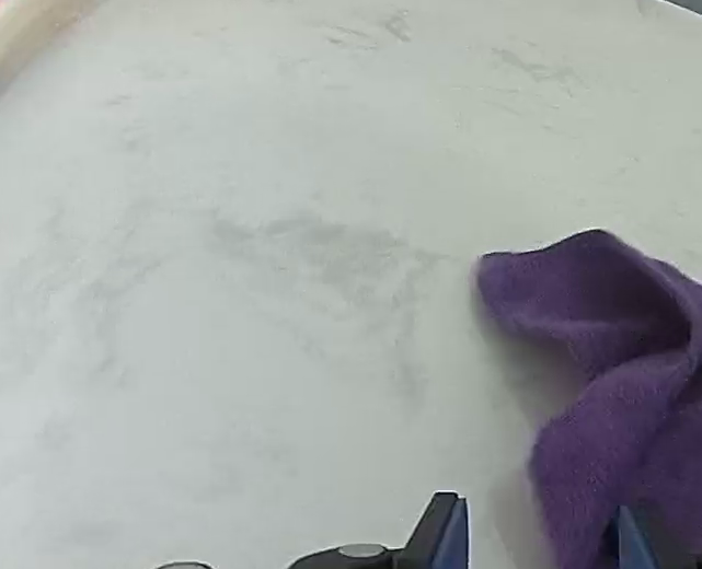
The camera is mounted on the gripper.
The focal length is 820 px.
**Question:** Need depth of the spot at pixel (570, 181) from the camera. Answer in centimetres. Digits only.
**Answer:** 33.4

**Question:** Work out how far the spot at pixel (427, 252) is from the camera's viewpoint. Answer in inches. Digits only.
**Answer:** 11.6

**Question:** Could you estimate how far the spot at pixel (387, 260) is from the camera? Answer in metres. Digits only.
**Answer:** 0.289

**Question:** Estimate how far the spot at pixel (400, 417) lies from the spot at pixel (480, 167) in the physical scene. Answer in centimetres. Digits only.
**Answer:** 12.6

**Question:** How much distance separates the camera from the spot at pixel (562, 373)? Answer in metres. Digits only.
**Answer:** 0.267

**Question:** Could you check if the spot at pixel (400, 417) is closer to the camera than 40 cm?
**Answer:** yes

